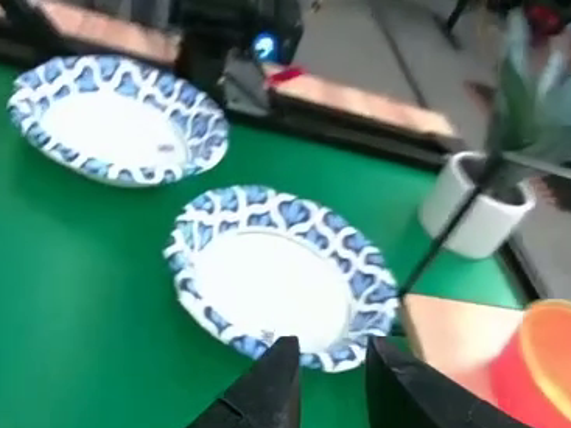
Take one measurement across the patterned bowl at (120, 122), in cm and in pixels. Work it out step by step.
Real size ≈ 18.0 cm
Opposite edges: (14, 86), (222, 156)
Size in the image = √((222 - 14)² + (156 - 86)²) = 219 px
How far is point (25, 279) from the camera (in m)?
0.346
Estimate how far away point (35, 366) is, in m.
0.308
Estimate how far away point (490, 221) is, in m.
0.515
